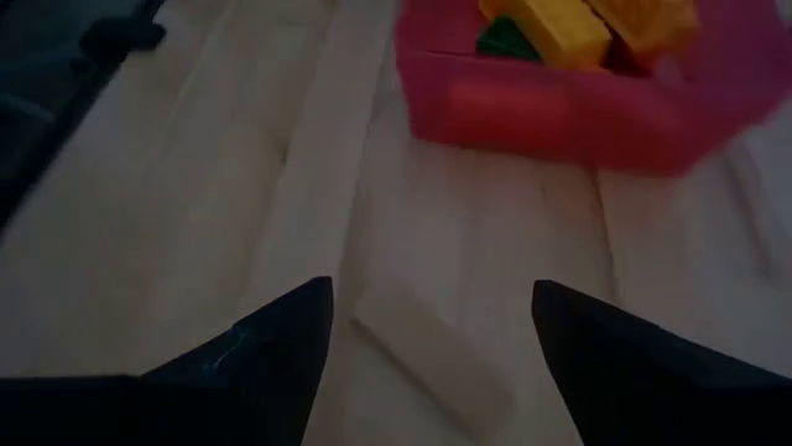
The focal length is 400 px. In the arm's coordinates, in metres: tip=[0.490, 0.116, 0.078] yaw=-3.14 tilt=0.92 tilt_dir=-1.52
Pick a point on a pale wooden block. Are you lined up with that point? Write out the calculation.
Pale wooden block: at (433, 353)
Going straight down, the gripper lands at: (435, 366)
Gap right in the picture ≈ -0.001 m
Gap up in the picture ≈ 0.006 m
Picture right, in the arm's axes = (cos(yaw), sin(yaw)) = (cos(-3.14), sin(-3.14)) = (-1.000, -0.002)
Picture up, in the arm's axes = (-sin(yaw), cos(yaw)) = (0.002, -1.000)
Move = gap right · picture right + gap up · picture up = -0.001 · (-1.000, -0.002) + 0.006 · (0.002, -1.000) = (0.001, -0.006) m
Target = tip + move = (0.490, 0.116) + (0.001, -0.006) = (0.491, 0.110) m
Distance to move = √(0.001² + (-0.006)²) = 0.006 m
Lined up (within 0.02 m)? 0.006 < 0.02, so yes
